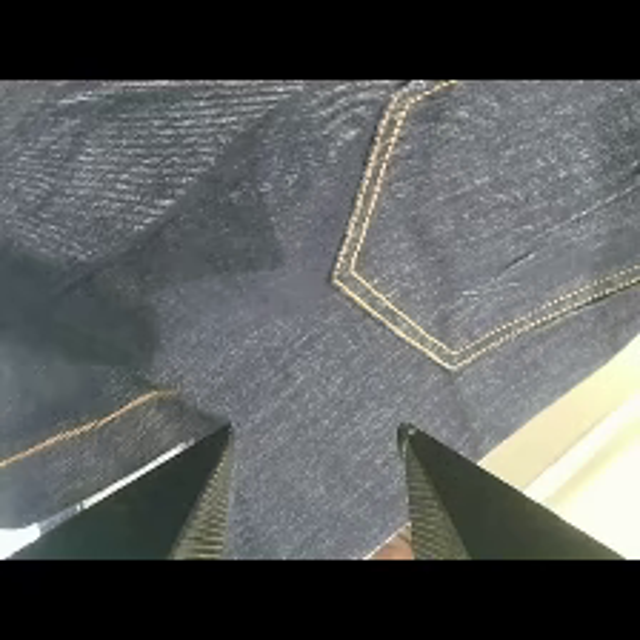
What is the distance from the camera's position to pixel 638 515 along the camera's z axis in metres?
0.354
